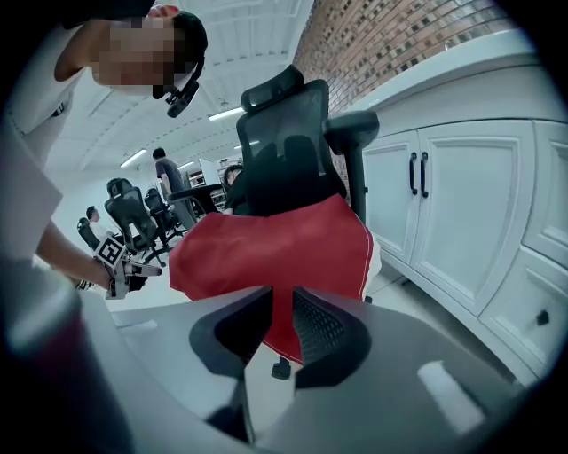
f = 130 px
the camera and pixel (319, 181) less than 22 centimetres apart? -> no
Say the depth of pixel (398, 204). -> approx. 35.8 centimetres
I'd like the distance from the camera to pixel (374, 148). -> approx. 39.2 centimetres
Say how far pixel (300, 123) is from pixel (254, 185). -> approx. 33.7 centimetres
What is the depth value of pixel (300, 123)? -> approx. 47.6 centimetres
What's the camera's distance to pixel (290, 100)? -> approx. 48.1 centimetres
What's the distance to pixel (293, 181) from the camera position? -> approx. 52.7 centimetres
